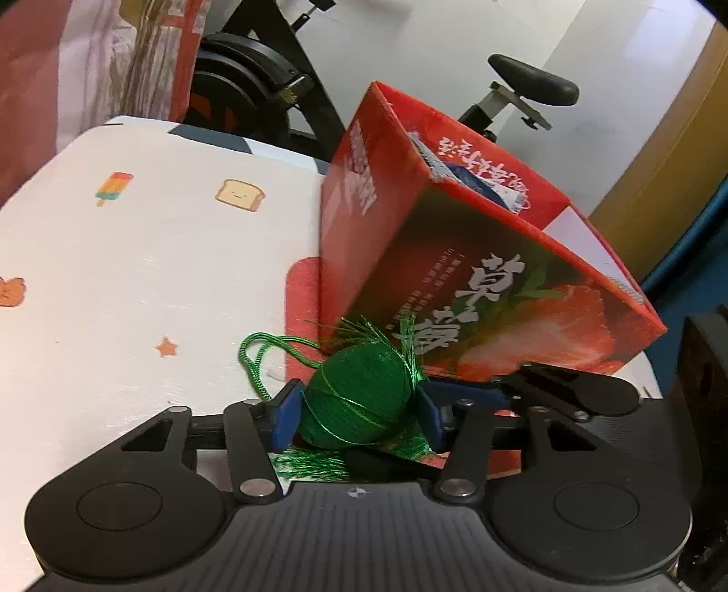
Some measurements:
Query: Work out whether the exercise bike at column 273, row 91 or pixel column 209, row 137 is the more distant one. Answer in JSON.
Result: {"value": "exercise bike at column 273, row 91"}
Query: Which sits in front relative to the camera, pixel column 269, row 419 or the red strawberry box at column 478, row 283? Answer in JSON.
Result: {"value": "pixel column 269, row 419"}
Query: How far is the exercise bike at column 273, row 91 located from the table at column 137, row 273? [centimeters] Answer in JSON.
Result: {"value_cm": 61.1}
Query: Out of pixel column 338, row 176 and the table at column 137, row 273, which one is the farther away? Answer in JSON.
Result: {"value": "pixel column 338, row 176"}
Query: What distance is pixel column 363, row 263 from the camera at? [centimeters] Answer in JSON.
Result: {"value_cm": 17.0}
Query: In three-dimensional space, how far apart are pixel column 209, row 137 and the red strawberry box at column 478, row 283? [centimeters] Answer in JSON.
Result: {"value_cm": 33.9}
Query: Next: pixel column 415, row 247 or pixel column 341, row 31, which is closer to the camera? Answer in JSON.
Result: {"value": "pixel column 415, row 247"}
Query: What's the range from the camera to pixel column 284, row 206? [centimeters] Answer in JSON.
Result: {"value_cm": 29.3}
